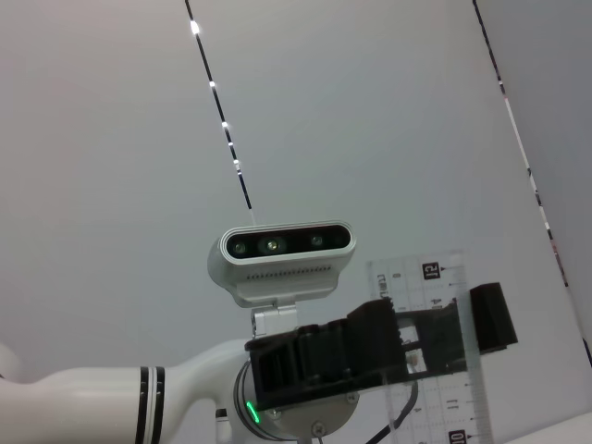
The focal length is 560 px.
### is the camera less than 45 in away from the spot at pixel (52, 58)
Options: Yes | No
Yes

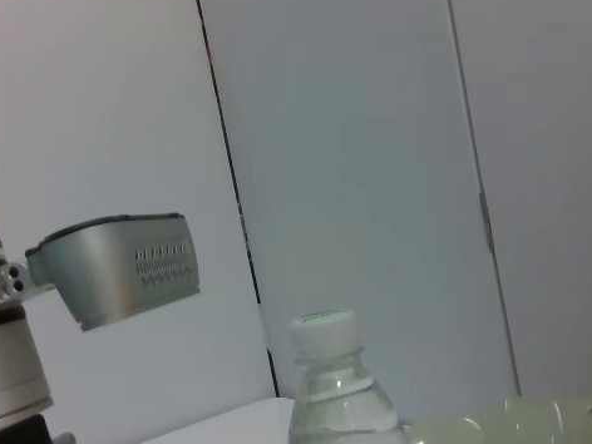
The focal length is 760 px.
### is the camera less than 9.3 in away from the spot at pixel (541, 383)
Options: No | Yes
No

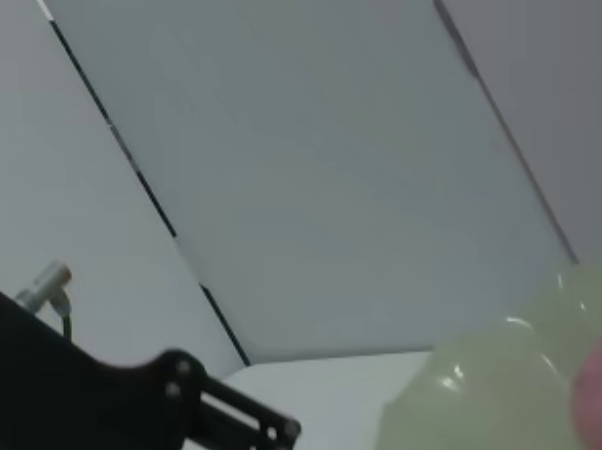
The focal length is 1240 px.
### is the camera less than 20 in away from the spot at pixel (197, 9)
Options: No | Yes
No

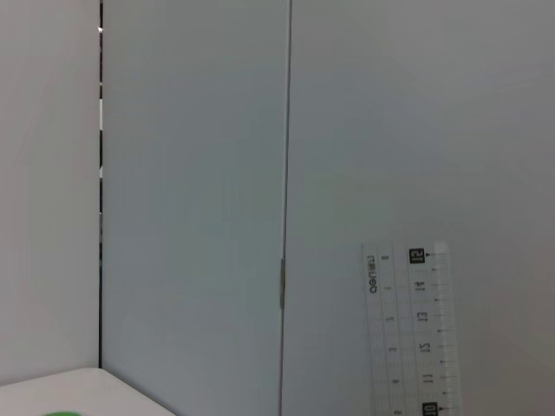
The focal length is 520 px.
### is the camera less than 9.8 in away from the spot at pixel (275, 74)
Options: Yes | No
No

